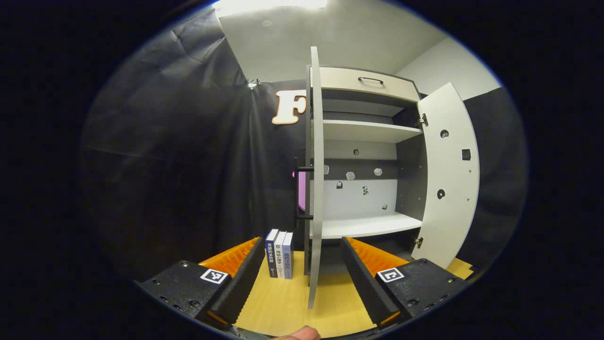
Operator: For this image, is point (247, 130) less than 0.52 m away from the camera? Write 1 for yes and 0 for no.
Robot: 0
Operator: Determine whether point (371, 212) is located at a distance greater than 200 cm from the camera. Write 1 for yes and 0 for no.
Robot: 0
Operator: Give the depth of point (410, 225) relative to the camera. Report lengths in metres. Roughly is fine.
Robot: 0.46 m, roughly.
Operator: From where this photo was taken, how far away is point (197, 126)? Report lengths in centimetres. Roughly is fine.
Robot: Around 61 cm.
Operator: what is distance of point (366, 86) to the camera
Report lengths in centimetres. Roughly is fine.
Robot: Maybe 47 cm.
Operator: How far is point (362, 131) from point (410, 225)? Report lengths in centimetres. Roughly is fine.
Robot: Around 48 cm, point to point.
